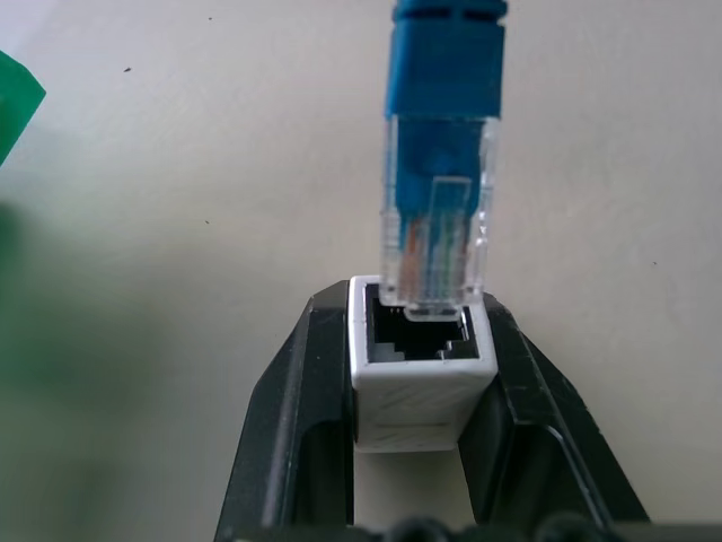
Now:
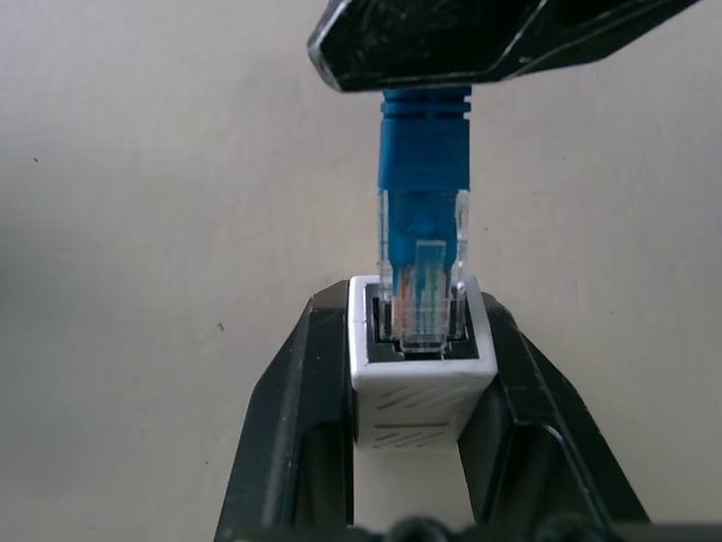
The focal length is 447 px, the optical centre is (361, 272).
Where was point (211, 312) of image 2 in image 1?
hidden
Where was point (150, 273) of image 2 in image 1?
hidden
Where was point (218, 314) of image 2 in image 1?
hidden
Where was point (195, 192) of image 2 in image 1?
[325, 256]
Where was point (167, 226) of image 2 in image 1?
[300, 293]
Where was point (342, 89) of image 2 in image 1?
moved
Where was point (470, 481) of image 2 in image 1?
on the gripper
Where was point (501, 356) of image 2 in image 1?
on the gripper
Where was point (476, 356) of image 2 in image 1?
on the gripper
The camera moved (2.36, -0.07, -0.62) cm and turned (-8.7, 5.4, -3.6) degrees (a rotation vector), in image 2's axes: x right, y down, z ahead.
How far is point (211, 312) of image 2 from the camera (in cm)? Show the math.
Same point in image 1: hidden, so can't triangulate
Depth by eye ≈ 10.2 cm
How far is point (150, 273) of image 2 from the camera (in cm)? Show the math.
Same point in image 1: hidden, so can't triangulate
Depth by eye ≈ 10.4 cm
